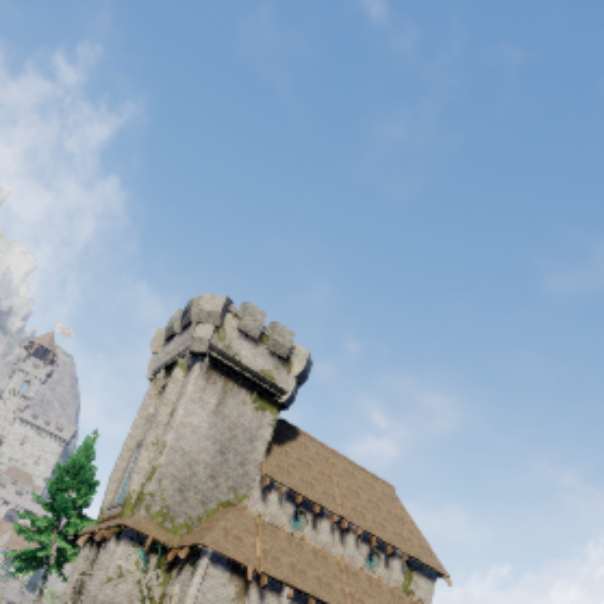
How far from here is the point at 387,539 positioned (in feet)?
137

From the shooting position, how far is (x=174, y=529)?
1344 inches

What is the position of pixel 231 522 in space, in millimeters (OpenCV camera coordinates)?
(-3609, 11339, 33735)

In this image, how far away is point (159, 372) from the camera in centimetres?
4226

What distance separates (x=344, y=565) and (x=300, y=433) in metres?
9.86

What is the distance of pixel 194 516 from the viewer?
35062 mm

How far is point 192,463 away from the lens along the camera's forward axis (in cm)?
3613

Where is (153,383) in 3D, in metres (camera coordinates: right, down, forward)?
(-9.09, 5.20, 41.53)

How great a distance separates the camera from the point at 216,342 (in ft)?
129

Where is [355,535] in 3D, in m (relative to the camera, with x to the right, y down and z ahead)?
(3.21, 14.38, 40.62)

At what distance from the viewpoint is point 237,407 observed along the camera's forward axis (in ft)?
129

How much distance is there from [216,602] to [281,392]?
13.6 m

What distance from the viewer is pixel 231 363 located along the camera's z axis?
39548 mm

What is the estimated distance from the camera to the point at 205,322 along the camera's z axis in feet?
130

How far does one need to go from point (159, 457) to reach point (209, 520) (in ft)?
13.9
